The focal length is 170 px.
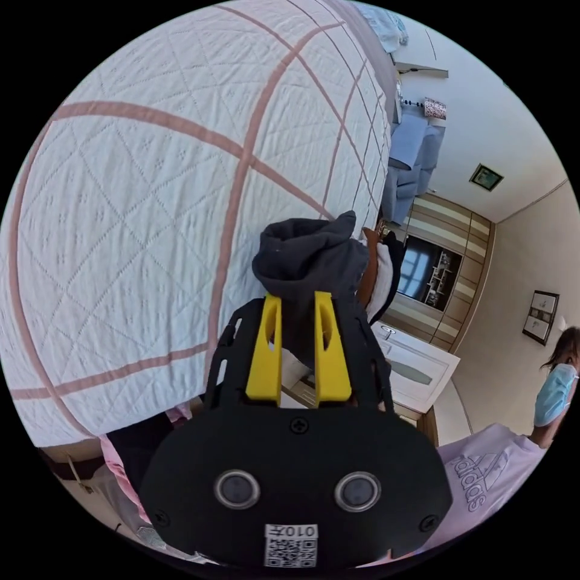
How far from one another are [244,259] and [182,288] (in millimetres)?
69

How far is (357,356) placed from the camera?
0.249ft

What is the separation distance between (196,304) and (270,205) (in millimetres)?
124

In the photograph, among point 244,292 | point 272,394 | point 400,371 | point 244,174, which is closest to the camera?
point 272,394

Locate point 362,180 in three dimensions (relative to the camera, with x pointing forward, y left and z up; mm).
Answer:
(356, -178, 299)

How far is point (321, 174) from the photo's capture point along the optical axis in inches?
8.34

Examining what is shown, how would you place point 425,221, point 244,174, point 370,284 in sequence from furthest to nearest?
point 425,221 > point 370,284 > point 244,174

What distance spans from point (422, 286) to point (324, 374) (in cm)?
376.0

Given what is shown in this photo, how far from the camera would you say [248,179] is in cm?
12.9

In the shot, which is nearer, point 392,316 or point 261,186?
point 261,186

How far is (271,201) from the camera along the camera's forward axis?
16.3 centimetres

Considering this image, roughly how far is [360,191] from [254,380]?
47.9 cm

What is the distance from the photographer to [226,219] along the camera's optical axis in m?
0.130

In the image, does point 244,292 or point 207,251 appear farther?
point 244,292

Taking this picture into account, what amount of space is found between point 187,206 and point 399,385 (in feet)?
7.959

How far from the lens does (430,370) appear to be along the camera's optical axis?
150.9cm

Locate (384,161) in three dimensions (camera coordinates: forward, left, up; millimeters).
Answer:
(494, -370, 546)

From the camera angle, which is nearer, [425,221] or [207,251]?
[207,251]

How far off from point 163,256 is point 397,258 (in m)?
0.585

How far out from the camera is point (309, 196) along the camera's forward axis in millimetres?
212

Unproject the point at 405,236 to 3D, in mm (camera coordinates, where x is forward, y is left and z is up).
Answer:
(2675, -2112, 1127)

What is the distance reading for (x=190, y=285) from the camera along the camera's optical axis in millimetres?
127

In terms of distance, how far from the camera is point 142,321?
0.323 ft
